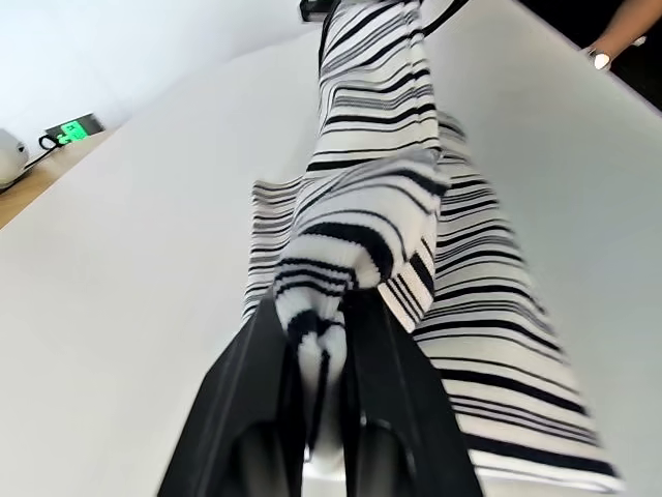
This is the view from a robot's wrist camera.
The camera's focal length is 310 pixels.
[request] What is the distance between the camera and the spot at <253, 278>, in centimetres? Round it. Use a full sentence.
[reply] Along the camera's viewing axis, the spot at <253, 278> is 21 cm out.
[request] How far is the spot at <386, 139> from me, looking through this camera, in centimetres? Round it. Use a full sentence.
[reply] The camera depth at the spot at <386, 139> is 12 cm.
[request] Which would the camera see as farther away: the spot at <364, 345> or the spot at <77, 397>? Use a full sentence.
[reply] Of the spot at <364, 345> and the spot at <77, 397>, the one with the larger depth is the spot at <77, 397>.
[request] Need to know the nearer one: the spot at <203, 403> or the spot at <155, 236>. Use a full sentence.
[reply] Weighing the spot at <203, 403> against the spot at <155, 236> for camera distance, the nearer is the spot at <203, 403>.
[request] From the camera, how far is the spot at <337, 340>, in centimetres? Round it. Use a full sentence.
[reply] The photo places the spot at <337, 340> at a depth of 6 cm.
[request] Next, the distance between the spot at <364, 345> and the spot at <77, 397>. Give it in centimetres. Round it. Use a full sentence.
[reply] The distance from the spot at <364, 345> to the spot at <77, 397> is 21 cm.
